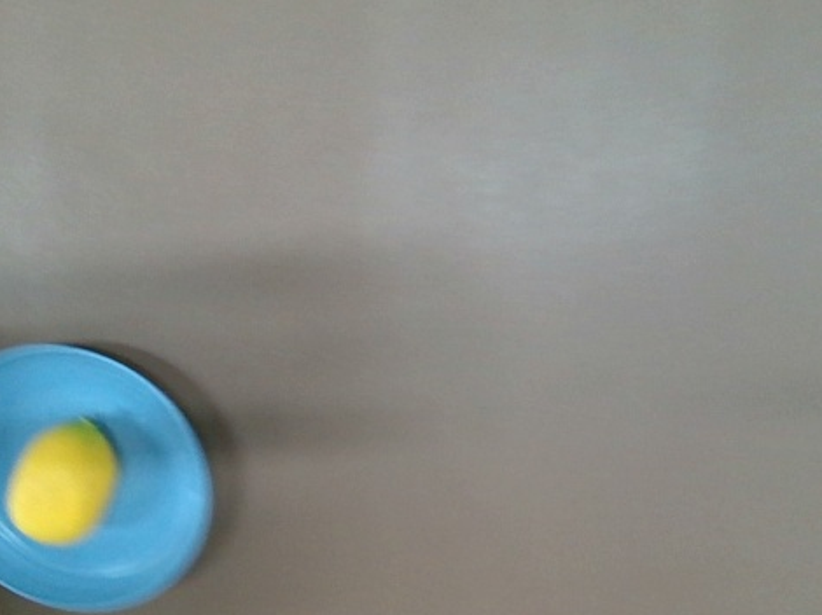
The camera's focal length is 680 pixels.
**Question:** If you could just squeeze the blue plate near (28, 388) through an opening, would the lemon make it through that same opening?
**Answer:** yes

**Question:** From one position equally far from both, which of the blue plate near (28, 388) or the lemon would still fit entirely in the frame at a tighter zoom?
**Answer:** the lemon

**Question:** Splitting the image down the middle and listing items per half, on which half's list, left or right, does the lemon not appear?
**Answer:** right

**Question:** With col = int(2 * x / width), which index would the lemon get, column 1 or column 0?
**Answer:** column 0

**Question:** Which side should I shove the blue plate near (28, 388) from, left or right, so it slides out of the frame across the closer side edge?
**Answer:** right

